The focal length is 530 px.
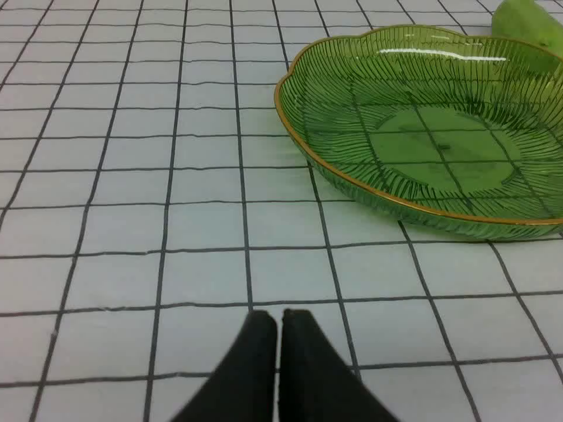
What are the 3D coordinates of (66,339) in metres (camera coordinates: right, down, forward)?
(-0.105, 0.063, 0.256)

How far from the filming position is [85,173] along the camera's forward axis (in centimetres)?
35.2

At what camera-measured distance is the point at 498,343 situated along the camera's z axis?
268 millimetres

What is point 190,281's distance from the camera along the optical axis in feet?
0.941

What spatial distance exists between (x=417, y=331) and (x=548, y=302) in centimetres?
7.8

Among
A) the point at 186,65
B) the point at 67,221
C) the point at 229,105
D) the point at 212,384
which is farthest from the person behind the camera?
the point at 186,65

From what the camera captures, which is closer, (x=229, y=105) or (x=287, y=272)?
(x=287, y=272)

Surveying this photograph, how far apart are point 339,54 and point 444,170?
13.6 cm

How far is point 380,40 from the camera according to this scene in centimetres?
44.3

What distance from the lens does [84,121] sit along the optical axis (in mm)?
397

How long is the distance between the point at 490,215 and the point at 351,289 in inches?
4.41

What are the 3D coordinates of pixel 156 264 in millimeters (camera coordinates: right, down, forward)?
(-70, 30, 295)

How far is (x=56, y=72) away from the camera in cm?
44.9

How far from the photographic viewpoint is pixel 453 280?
0.977ft

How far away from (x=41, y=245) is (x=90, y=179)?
0.204 ft

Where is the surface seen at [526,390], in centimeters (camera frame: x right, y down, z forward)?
(11.4, 8.4, 25.0)

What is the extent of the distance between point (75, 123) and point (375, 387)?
28.8 centimetres

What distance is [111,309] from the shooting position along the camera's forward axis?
27.0 cm

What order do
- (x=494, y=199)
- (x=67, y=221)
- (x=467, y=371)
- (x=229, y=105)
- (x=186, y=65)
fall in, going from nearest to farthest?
(x=467, y=371), (x=67, y=221), (x=494, y=199), (x=229, y=105), (x=186, y=65)

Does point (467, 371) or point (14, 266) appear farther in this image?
point (14, 266)

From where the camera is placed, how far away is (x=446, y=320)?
0.277 m

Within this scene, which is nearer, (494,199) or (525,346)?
(525,346)

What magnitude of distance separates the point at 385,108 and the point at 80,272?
26.8 centimetres
